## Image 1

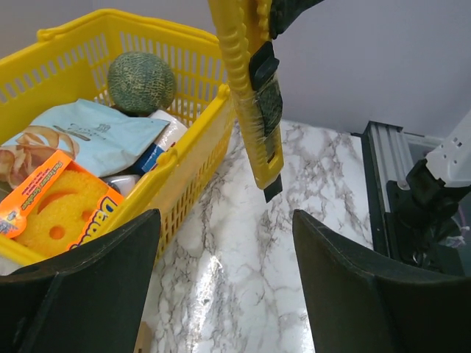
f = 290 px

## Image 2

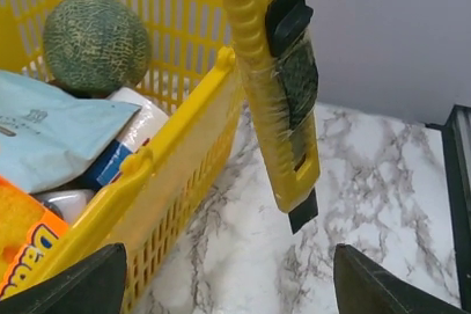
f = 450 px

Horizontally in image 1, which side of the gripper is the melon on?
left
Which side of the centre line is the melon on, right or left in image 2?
left
